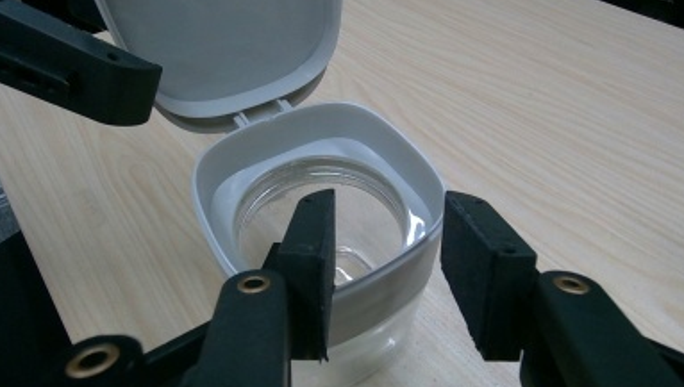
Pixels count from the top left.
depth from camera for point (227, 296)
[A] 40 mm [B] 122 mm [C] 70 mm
[C]

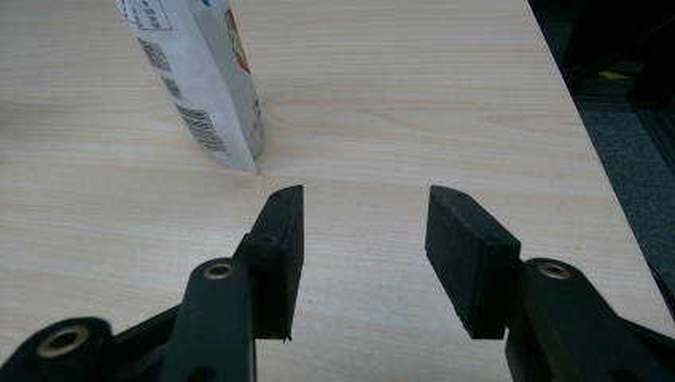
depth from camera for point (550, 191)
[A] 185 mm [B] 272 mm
[A]

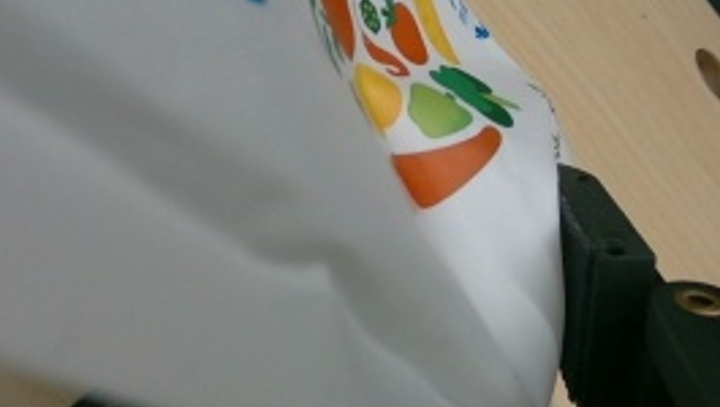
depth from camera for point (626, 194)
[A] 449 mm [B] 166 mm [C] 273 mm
[C]

